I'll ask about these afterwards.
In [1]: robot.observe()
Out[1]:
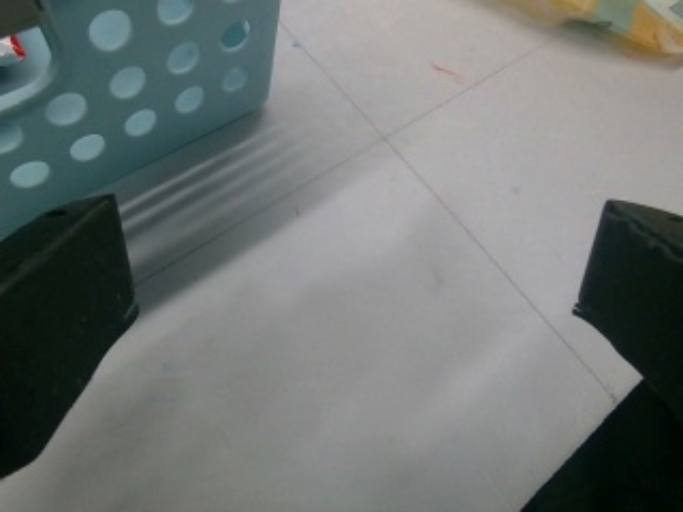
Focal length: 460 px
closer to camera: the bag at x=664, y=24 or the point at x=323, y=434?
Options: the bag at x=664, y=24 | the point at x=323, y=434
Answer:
the point at x=323, y=434
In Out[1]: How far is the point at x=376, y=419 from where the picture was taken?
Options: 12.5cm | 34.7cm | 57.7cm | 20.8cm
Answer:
12.5cm
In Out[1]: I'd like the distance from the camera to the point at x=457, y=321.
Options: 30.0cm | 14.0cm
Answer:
14.0cm
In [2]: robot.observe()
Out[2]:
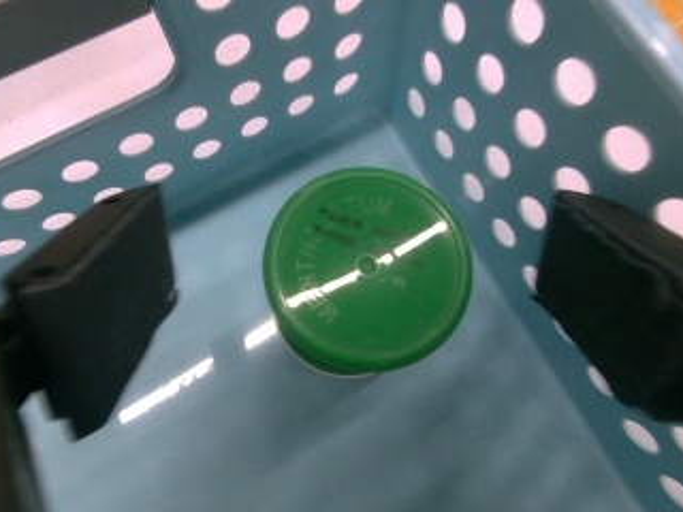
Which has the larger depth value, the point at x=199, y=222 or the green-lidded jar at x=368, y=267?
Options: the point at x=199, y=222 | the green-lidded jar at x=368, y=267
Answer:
the point at x=199, y=222
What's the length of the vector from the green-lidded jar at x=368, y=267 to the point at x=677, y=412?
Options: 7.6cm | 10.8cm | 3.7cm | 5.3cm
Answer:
5.3cm
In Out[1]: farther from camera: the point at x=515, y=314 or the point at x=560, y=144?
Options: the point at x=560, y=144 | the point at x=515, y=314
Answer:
the point at x=560, y=144
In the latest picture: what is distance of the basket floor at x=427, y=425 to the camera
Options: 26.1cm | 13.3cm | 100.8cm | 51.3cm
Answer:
13.3cm
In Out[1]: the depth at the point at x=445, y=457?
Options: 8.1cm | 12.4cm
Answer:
12.4cm
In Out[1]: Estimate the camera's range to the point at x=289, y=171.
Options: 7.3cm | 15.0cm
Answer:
15.0cm
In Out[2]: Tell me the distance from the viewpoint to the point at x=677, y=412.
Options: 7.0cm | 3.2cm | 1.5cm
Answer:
7.0cm
